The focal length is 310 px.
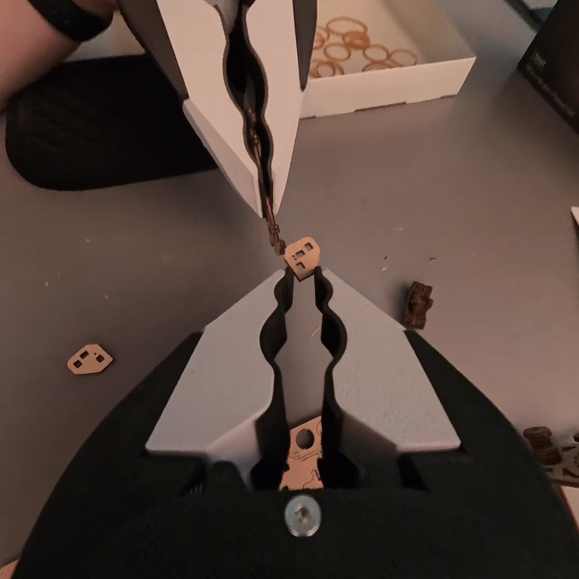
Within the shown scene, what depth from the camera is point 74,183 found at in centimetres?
23.8

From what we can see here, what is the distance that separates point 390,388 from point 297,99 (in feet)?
0.51

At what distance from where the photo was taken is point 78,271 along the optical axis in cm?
21.5

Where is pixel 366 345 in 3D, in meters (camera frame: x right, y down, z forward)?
(0.023, 0.016, 0.088)

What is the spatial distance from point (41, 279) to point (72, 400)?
3.30 inches

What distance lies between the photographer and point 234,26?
6.67 inches

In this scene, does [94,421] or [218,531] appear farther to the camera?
[94,421]

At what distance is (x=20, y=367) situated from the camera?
18.9cm

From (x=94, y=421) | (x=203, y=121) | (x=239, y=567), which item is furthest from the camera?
(x=94, y=421)

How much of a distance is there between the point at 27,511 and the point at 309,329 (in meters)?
0.17

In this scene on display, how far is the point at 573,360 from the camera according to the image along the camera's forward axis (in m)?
0.19

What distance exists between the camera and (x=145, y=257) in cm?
22.1

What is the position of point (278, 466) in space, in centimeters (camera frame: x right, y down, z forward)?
(-0.5, 9.5, 16.6)

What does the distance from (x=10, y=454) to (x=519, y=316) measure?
1.027 feet

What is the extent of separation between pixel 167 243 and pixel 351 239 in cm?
13.1

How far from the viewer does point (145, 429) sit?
0.07 meters

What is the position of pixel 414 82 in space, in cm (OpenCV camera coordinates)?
(11.4, -18.5, 27.8)

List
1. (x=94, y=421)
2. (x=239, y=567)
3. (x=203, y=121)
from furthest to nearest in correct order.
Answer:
1. (x=94, y=421)
2. (x=203, y=121)
3. (x=239, y=567)

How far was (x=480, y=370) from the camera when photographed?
0.19 metres

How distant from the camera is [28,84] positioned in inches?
10.05

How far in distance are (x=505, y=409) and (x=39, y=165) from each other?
349mm
